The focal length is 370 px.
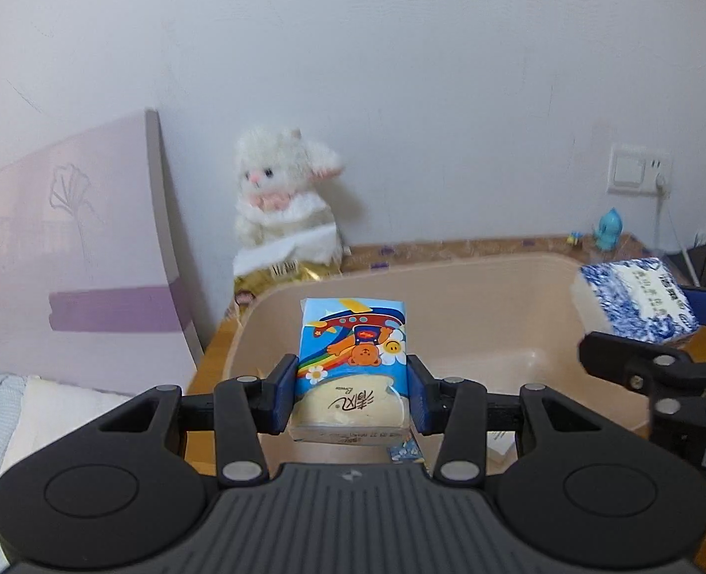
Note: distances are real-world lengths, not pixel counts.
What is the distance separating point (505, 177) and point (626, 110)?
0.291 metres

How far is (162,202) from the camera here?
0.562 m

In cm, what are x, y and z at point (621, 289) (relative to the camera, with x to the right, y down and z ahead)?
(11.9, 0.2, 13.3)

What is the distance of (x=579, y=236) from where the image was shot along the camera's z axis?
1.822ft

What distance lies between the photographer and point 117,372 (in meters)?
0.669

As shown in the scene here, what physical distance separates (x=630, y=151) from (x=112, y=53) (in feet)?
3.159

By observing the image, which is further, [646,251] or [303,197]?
[646,251]

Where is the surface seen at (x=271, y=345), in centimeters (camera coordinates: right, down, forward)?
(-7.1, 5.1, 31.6)

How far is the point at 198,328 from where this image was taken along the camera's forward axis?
2.435 feet

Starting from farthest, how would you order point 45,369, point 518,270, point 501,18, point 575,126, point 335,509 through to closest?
point 45,369, point 575,126, point 501,18, point 518,270, point 335,509

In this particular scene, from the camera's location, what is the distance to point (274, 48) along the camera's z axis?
18.59 inches

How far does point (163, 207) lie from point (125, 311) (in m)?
0.214

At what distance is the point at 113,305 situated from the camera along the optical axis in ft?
1.971

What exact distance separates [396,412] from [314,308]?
6.2 centimetres

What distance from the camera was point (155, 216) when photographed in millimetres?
541

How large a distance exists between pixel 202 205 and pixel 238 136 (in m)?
0.142

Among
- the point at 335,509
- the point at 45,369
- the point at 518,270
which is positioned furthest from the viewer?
the point at 45,369

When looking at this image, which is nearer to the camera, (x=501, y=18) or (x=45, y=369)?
(x=501, y=18)

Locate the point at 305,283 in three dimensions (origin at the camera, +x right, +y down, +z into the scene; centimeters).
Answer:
(-4.1, -0.3, 31.8)

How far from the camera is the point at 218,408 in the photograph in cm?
8.5

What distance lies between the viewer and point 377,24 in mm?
451

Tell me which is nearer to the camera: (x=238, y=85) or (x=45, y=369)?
(x=238, y=85)

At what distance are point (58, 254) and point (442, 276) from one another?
0.715 metres
